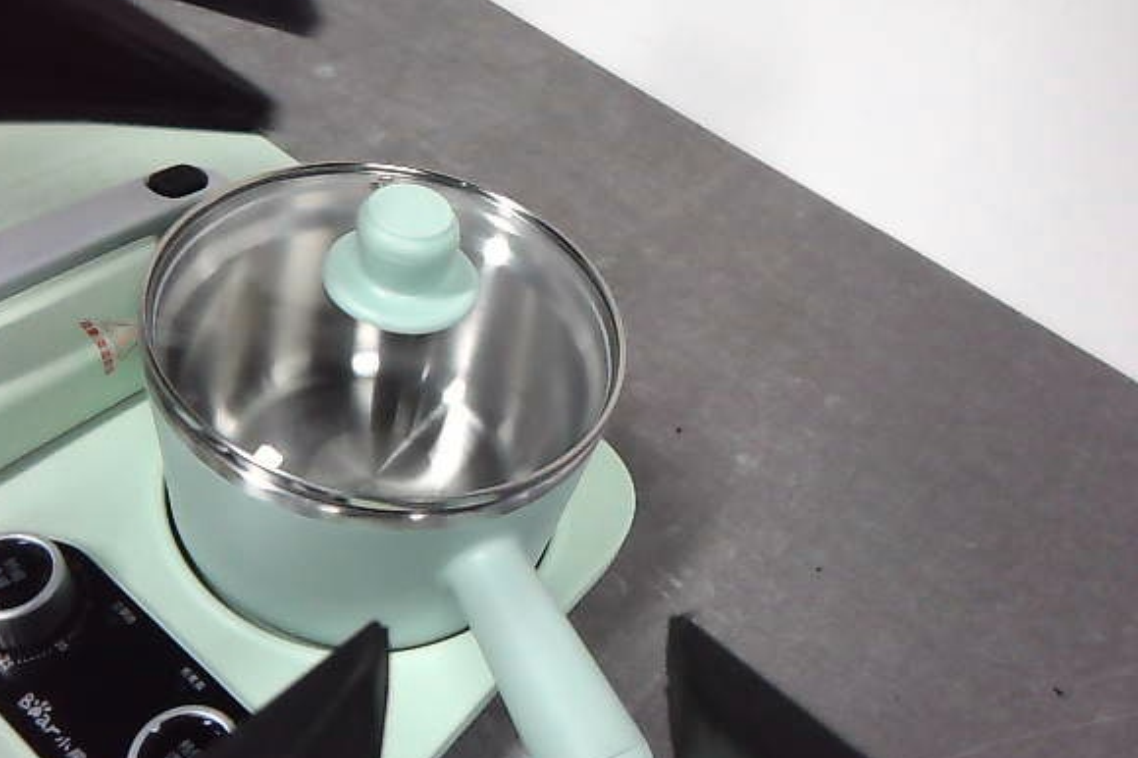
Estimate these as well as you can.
With the gripper opened to 0.32 metres, will the lid at [460, 379] fit between the fingers? Write 1 for yes and 0 for no. 1
